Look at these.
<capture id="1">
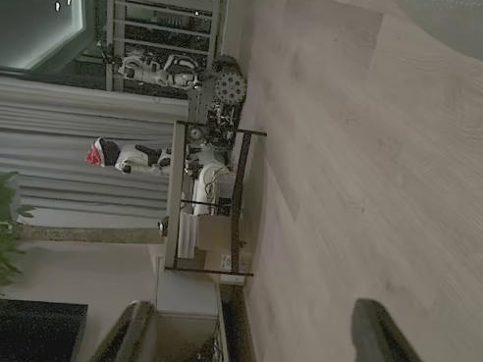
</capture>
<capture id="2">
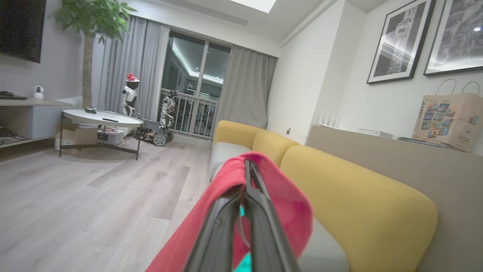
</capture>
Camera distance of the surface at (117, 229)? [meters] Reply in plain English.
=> I'd say 1.12 metres.
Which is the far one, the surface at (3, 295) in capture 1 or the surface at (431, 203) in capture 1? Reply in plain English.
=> The more distant is the surface at (3, 295) in capture 1.
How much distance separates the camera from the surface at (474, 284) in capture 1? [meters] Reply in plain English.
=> Maybe 0.76 metres.
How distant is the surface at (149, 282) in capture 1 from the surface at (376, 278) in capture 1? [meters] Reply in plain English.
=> Around 2.26 metres.
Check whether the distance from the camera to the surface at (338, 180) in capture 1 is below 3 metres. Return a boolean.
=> True
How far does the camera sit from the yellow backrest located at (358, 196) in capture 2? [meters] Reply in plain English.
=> Roughly 0.89 metres.
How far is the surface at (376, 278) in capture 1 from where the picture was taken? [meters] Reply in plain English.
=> Maybe 1.12 metres.
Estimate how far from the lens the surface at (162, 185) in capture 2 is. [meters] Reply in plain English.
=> It's 1.80 metres away.
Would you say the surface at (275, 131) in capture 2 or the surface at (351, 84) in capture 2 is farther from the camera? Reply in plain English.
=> The surface at (275, 131) in capture 2 sits farther back.
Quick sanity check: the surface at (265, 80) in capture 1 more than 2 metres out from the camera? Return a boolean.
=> True
